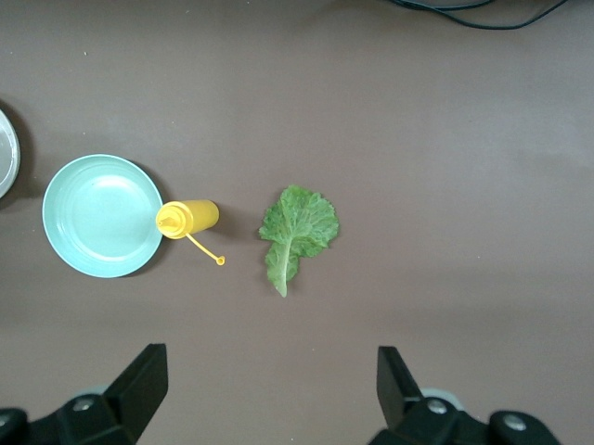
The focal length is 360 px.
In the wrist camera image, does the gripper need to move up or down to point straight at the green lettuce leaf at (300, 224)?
Up.
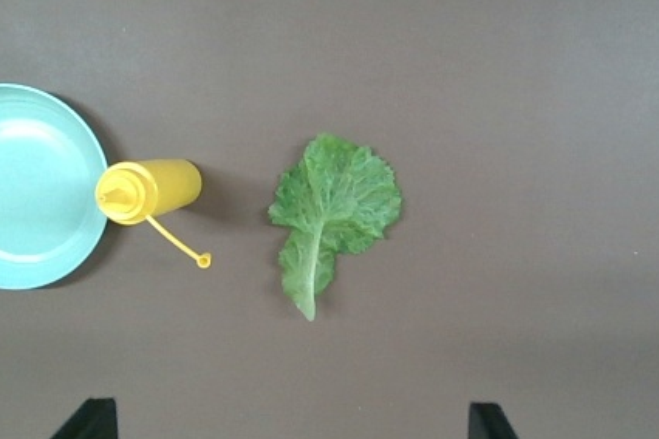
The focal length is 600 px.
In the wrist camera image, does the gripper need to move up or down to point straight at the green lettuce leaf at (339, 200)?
Up.
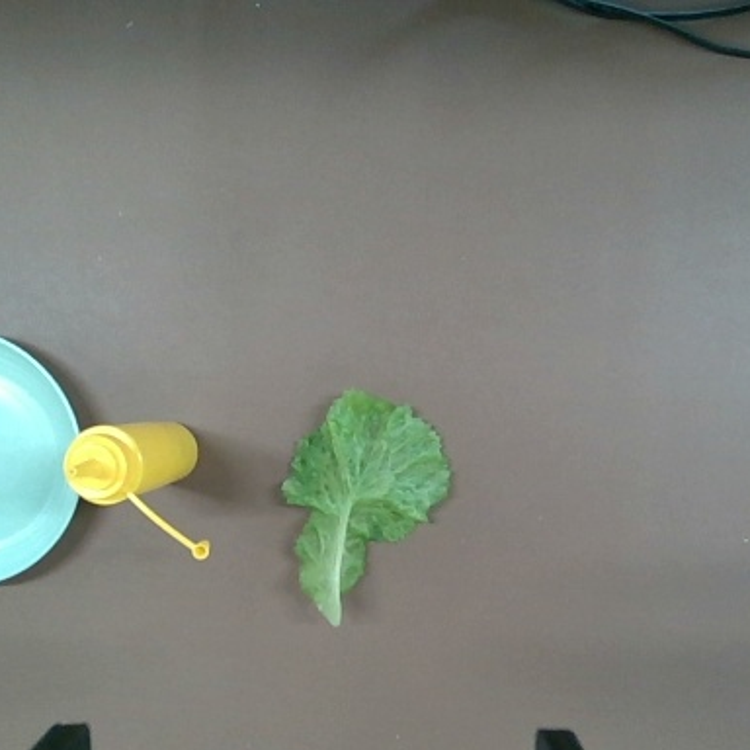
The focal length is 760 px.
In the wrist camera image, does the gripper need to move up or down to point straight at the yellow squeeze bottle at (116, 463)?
Up.
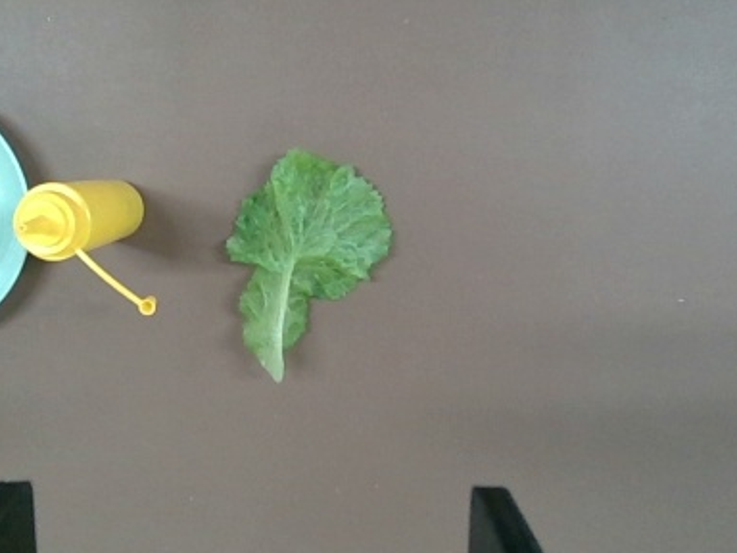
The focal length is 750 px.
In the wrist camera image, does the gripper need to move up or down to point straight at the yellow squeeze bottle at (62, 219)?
Up.
